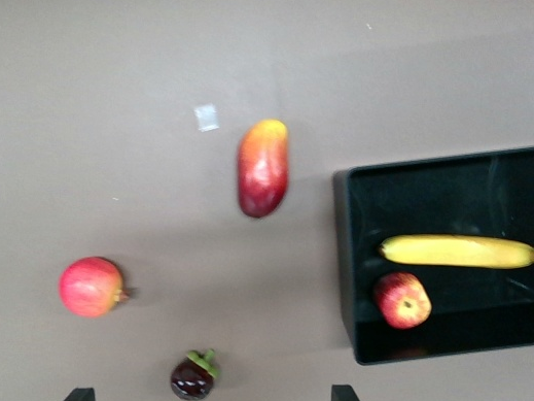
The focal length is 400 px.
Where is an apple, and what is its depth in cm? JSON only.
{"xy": [402, 300], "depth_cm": 50.9}
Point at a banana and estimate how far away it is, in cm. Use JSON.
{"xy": [464, 251], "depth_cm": 51.5}
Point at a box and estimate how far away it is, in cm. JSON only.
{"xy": [443, 188], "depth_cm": 53.8}
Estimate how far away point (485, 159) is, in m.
0.529
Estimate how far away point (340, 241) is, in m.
0.539
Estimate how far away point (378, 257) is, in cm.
56.0
